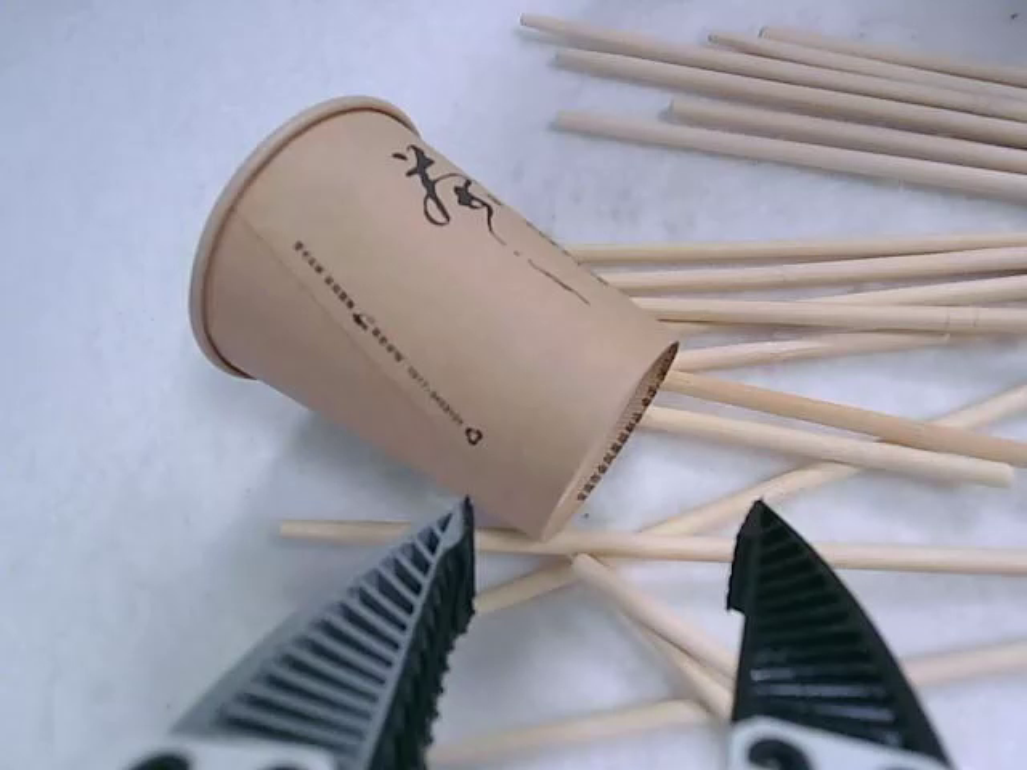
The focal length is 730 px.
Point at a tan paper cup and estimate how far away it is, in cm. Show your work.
Position in the image: (365, 281)
Endpoints: (356, 430), (494, 199)
Apparent size = sqrt((494 - 356)**2 + (430 - 199)**2) = 269 px
Real size ~ 4.9 cm
Distance from the camera = focal length * real size / apparent size = 730 * 4.9 / 269 = 13.3 cm
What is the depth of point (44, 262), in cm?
23.0
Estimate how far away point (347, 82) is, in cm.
22.7
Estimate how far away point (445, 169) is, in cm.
13.2
